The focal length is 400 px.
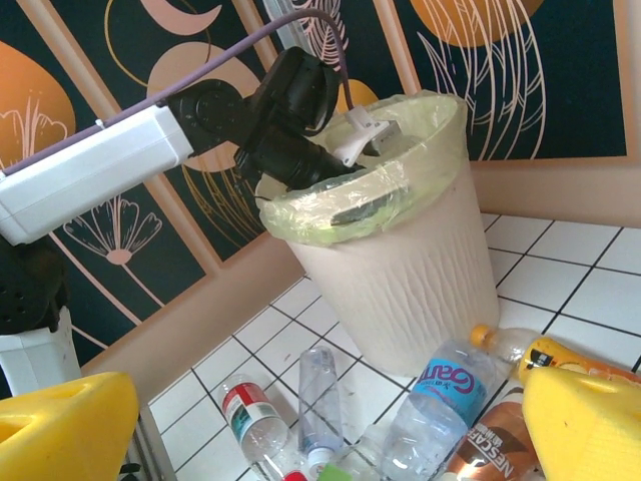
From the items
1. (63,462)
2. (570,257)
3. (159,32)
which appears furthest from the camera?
(159,32)

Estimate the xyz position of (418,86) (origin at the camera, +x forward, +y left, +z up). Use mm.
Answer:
(724, -180, 291)

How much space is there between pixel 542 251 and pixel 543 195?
4.24 inches

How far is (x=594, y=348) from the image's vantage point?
45.2 centimetres

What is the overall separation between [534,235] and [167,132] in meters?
0.588

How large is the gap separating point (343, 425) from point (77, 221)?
570 millimetres

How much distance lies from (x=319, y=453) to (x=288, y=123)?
364 millimetres

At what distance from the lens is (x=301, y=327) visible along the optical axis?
73.2cm

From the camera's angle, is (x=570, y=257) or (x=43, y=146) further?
(x=43, y=146)

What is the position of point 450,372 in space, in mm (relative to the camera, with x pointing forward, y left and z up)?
(426, -140, -138)

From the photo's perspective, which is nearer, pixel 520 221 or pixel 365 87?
pixel 520 221

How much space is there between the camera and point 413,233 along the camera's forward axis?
40.3 cm

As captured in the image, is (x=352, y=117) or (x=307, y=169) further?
(x=352, y=117)

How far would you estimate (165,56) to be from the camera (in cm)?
73.9

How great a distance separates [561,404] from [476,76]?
0.661m

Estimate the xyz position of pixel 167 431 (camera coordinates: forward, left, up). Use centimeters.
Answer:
(65.4, 25.4, -31.1)

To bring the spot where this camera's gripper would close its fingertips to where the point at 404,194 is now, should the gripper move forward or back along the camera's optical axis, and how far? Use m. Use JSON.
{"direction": "forward", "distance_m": 0.276}

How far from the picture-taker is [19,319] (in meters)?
0.352

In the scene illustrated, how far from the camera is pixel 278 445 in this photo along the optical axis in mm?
484

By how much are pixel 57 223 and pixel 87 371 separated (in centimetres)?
50.7

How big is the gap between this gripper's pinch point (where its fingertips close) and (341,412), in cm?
48.2

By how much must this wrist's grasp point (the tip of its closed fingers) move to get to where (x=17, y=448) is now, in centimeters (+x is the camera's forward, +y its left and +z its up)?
(-3.2, 4.9, 0.3)

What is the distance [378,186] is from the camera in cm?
36.6

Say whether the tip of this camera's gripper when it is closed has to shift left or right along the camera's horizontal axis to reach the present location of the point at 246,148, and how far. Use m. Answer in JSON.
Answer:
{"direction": "left", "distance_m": 0.073}

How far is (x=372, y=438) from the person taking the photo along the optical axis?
47.9 centimetres

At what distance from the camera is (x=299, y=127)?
0.407 meters

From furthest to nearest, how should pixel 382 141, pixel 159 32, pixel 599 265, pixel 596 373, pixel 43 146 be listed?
pixel 159 32 > pixel 43 146 > pixel 599 265 > pixel 382 141 > pixel 596 373
